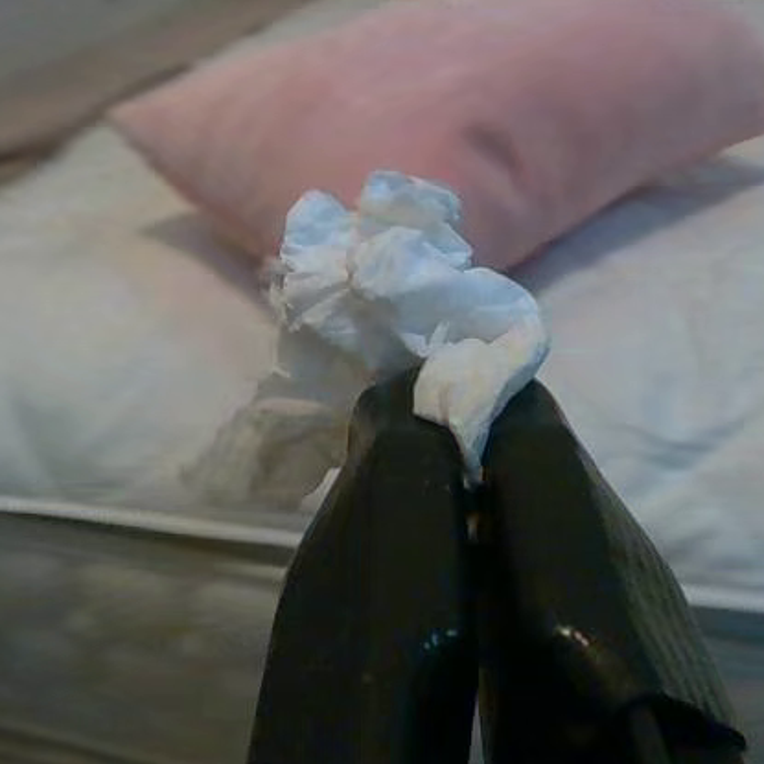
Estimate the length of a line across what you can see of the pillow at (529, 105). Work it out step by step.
True size ≈ 37.1 cm
Opposite edges: (215, 216), (750, 28)
Size in pixels = √((750 − 215)² + (216 − 28)²) = 567 px
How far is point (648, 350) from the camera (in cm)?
40.8
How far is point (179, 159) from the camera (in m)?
0.45
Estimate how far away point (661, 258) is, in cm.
47.4
